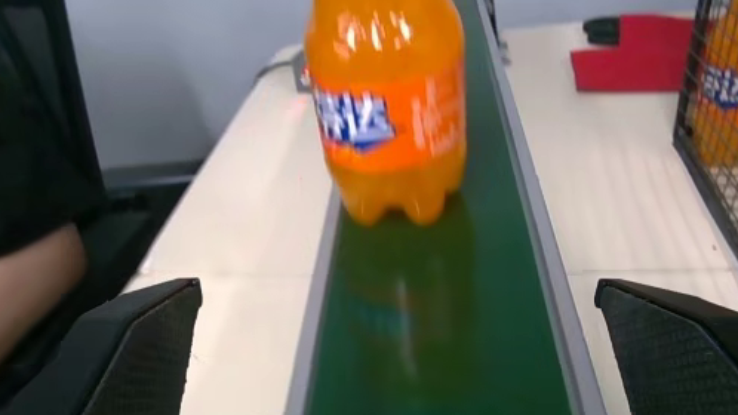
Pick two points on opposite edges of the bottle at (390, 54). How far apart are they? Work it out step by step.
True size ≈ 5.8 cm
Edges: (307, 62), (462, 48)
Apparent size = √((462 − 307)² + (62 − 48)²) = 156 px
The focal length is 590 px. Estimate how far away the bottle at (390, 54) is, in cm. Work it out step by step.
Depth = focal length × true size ÷ apparent size = 590 × 5.8 ÷ 156 = 21.9 cm
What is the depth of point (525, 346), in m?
0.180
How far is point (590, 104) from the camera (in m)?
0.453
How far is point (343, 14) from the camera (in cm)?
20.9
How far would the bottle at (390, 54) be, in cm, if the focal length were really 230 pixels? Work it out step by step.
Depth = focal length × true size ÷ apparent size = 230 × 5.8 ÷ 156 = 8.6 cm
